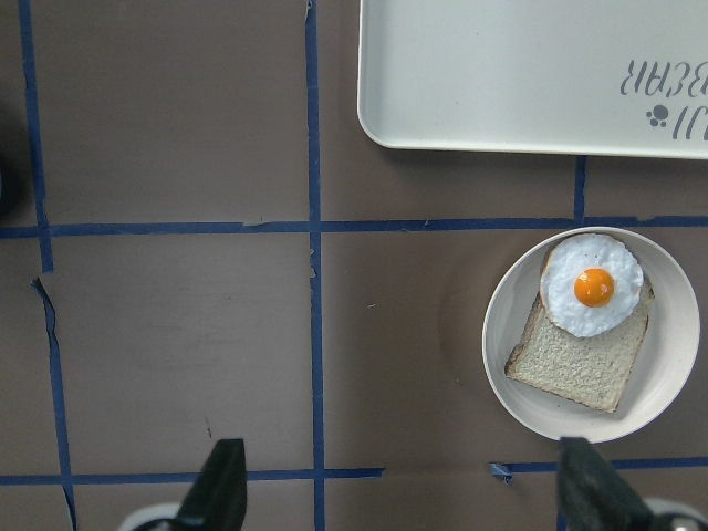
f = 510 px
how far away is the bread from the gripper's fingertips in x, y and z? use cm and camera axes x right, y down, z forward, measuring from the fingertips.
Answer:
(19.2, 3.6, 30.7)
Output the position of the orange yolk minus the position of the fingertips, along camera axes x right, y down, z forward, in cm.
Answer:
(19.0, -4.3, 27.9)
